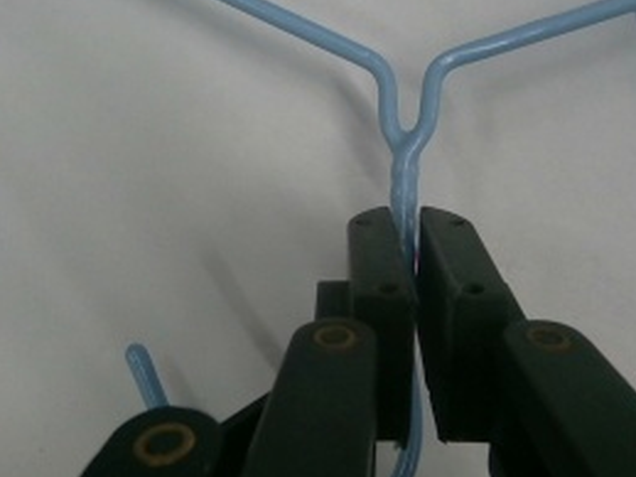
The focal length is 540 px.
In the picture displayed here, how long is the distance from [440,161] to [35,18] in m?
0.112

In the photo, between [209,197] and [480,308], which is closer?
[480,308]

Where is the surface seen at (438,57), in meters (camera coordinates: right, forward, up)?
(0.031, 0.133, 0.046)

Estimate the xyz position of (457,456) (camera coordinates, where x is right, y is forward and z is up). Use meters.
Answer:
(0.036, 0.134, -0.055)

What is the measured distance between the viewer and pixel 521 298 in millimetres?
132

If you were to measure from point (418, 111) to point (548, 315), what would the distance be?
0.061 meters

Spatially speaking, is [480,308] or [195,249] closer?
[480,308]

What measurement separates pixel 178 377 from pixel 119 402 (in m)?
0.017

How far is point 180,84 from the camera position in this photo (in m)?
0.140

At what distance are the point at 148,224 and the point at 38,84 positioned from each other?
0.155ft

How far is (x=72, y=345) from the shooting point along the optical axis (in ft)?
0.472

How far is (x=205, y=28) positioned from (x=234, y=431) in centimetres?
11.0

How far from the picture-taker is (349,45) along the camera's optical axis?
135 mm

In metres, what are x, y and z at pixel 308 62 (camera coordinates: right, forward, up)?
(-0.002, 0.137, 0.045)

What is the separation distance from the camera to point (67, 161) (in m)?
0.143

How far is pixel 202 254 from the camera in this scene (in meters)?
0.140

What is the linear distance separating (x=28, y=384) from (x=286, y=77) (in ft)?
0.343

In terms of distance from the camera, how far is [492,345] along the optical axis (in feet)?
0.237

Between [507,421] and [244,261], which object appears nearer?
[507,421]

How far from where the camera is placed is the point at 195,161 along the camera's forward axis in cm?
14.0

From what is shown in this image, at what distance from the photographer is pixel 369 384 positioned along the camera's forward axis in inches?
2.41
